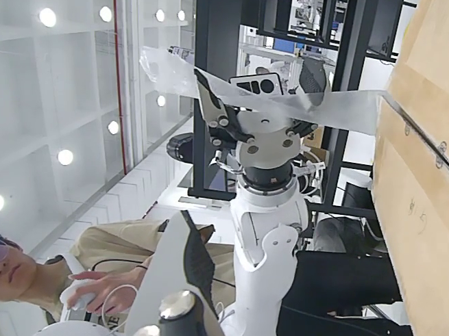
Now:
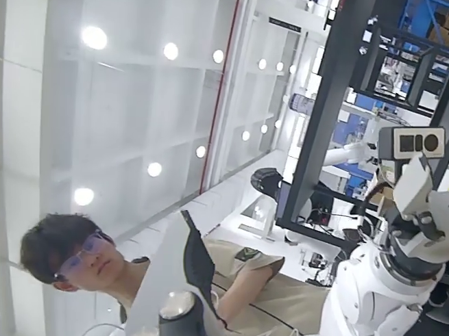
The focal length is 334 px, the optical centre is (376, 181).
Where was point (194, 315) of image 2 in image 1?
on the gripper
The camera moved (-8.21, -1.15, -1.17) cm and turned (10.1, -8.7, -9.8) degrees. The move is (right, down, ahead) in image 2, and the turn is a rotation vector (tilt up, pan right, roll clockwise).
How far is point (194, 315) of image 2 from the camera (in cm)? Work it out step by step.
Same point in image 1: it moves with the camera, so can't triangulate
Depth ≈ 7.5 cm
